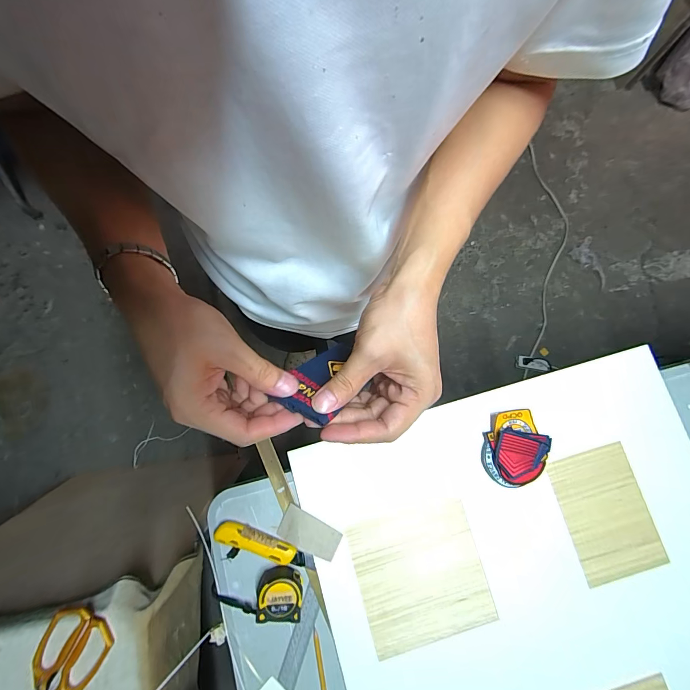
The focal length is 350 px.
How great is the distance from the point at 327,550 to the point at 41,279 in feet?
5.156

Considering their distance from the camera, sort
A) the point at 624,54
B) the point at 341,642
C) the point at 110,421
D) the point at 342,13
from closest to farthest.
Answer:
the point at 342,13
the point at 624,54
the point at 341,642
the point at 110,421

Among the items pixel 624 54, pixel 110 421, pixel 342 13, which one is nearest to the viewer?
pixel 342 13

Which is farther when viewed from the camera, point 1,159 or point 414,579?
point 1,159

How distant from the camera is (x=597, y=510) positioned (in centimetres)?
58.6

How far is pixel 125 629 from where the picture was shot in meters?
0.542

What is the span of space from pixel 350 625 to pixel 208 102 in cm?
67.5

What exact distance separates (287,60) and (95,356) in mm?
1516

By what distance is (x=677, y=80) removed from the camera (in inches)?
56.94

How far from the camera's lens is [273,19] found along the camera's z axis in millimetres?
154

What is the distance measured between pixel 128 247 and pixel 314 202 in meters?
0.137

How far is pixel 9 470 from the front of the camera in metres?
1.323

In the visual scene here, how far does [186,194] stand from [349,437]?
21.8 centimetres

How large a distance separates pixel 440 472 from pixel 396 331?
45.6cm

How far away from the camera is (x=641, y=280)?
1417mm

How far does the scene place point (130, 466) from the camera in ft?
4.073

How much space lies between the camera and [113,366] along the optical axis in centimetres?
134.8

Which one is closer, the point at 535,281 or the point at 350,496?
the point at 350,496

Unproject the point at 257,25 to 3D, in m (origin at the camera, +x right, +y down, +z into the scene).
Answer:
(-0.038, -0.140, 0.156)

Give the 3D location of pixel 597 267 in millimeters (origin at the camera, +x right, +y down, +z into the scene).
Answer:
(994, -304, 1393)

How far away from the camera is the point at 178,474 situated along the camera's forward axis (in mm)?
1157

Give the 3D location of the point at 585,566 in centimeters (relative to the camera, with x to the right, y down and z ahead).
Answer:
(38.8, 35.8, 57.3)

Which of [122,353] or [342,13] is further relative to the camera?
[122,353]
